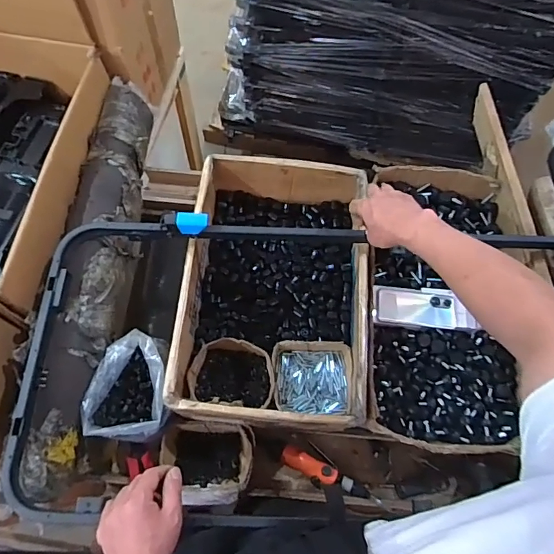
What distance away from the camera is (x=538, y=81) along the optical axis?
137.1cm

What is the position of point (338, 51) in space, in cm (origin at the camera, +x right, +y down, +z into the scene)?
(20.8, -76.5, 149.1)

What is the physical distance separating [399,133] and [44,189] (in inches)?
56.72

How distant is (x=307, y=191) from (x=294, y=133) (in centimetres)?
89.2

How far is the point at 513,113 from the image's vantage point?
152.3 cm

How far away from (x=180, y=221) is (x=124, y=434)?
1.246 ft

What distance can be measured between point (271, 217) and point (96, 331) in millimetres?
454

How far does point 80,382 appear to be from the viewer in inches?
31.74

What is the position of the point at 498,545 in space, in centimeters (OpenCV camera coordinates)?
(14.6, 17.7, 29.1)

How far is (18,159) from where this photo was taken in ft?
3.107

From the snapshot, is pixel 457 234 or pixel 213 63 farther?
pixel 213 63

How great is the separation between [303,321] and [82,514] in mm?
518

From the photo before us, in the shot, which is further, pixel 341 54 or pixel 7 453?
pixel 341 54

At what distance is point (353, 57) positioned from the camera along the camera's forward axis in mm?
1503

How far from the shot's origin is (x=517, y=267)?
494 millimetres

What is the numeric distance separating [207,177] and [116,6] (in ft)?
1.254

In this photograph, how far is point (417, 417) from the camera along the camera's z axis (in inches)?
33.07

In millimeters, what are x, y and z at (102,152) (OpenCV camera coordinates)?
(-363, -257, 913)

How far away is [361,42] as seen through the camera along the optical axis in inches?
56.39

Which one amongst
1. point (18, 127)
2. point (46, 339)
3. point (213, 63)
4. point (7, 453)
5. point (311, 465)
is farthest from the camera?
point (213, 63)

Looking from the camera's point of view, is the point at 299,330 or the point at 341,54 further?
the point at 341,54

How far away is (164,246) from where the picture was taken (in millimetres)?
1087

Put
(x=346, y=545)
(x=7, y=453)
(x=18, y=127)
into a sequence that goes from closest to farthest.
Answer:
(x=346, y=545) → (x=7, y=453) → (x=18, y=127)
